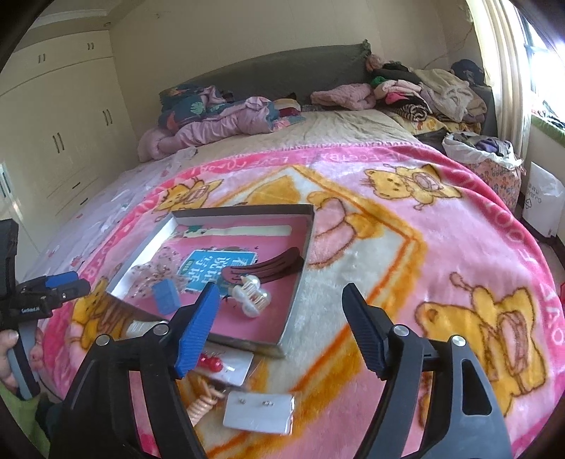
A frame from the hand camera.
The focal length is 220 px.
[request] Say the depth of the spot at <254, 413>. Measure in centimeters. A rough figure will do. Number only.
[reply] 14
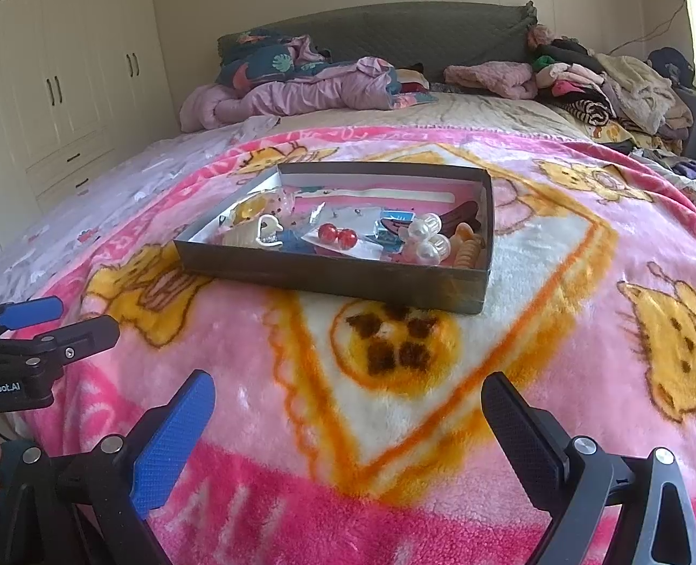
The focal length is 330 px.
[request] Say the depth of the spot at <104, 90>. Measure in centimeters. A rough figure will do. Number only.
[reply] 166
